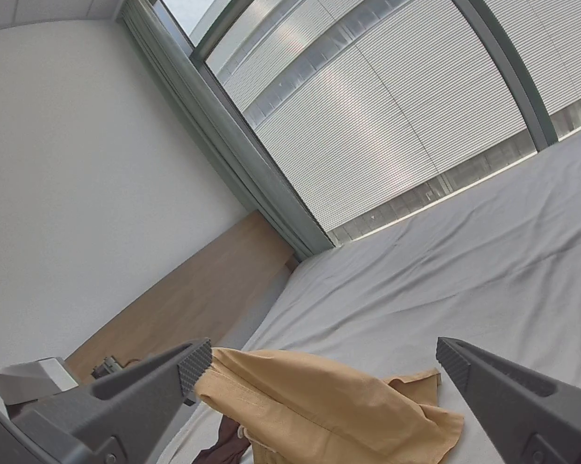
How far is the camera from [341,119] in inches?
49.43

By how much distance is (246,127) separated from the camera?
1544 millimetres

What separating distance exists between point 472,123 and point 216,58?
1.670 meters

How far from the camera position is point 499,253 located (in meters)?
0.522

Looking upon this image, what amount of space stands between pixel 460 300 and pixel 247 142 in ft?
4.484

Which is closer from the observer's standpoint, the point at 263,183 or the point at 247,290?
the point at 247,290

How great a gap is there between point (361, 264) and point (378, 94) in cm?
88.4

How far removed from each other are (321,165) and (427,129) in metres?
0.645

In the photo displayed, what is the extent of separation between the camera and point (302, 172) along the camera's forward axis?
152.2 centimetres

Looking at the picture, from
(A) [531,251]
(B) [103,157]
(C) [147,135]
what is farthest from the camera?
(C) [147,135]

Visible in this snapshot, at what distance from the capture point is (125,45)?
141.9 cm

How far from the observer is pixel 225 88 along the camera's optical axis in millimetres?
1521

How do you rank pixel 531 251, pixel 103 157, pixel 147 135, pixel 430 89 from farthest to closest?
pixel 147 135
pixel 103 157
pixel 430 89
pixel 531 251

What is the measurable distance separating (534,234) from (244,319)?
125.7 cm

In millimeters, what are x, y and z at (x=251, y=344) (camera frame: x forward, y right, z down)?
(1066, -188, 513)

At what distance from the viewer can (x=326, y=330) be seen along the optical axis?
31.94 inches

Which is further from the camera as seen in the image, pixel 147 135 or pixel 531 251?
pixel 147 135

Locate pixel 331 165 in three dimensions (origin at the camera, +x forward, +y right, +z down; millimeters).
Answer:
(1411, 244, -398)

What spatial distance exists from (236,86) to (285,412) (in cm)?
173.3

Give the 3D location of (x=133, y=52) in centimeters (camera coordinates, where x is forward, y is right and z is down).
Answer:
(146.1, -128.3, -136.7)

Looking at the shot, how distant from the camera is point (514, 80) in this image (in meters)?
0.688

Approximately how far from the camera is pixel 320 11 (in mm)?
1014

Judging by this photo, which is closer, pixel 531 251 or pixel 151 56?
pixel 531 251
